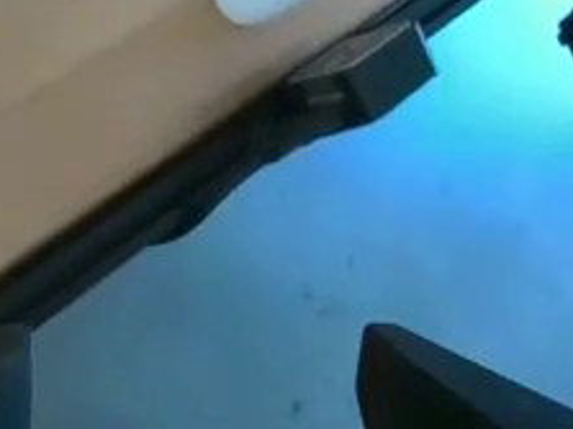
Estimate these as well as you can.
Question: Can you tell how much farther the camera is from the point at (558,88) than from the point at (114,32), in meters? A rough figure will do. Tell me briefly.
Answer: By about 1.44 metres.

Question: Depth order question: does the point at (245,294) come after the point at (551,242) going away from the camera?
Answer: No

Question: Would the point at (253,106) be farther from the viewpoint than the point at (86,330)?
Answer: No

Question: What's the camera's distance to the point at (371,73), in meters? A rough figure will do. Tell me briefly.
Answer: Depth: 0.34 metres.

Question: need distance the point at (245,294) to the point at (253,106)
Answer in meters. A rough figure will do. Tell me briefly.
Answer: My estimate is 0.96 metres.

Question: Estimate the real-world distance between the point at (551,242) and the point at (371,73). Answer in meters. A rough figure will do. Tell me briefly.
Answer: Estimated: 1.46 metres.

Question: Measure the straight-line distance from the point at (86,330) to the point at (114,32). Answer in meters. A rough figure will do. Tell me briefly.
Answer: 0.88 metres or so.

